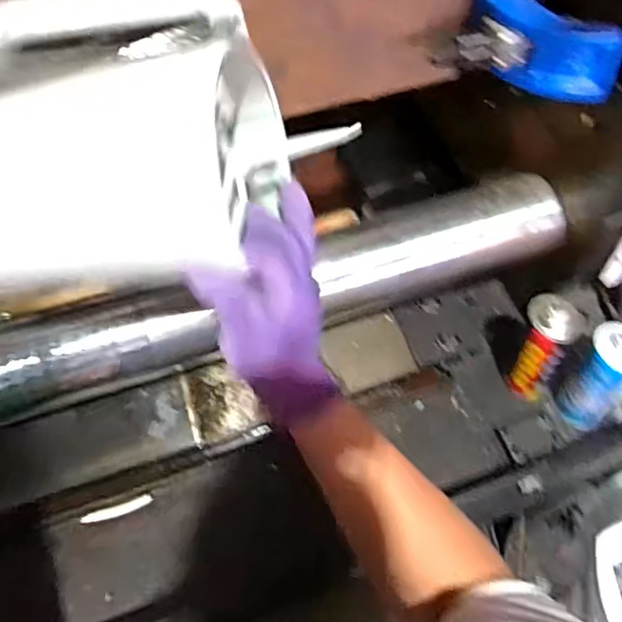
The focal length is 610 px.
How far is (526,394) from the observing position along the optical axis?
0.873 m

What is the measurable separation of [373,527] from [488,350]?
21.07 inches

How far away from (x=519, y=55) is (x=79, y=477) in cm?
78.9

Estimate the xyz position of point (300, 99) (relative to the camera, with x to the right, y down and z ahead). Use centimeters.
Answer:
(-0.8, -25.0, 69.6)

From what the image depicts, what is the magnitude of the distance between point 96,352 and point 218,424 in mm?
240

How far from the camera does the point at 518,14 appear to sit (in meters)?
0.599

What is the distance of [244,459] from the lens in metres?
0.872

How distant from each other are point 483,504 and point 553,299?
27.3cm

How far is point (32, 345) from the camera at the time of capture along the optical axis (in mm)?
695

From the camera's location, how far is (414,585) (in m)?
0.441

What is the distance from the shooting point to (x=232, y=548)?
874 mm

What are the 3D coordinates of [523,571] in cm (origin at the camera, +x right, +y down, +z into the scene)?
(33.8, 40.1, 96.6)

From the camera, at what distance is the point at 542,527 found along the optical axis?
0.947 meters

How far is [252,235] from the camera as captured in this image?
0.409 metres

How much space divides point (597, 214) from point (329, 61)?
0.373 meters

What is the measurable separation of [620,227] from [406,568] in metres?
0.510

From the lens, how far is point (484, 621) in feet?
1.216

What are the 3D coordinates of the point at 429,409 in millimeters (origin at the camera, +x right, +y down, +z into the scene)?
(183, 141, 912)
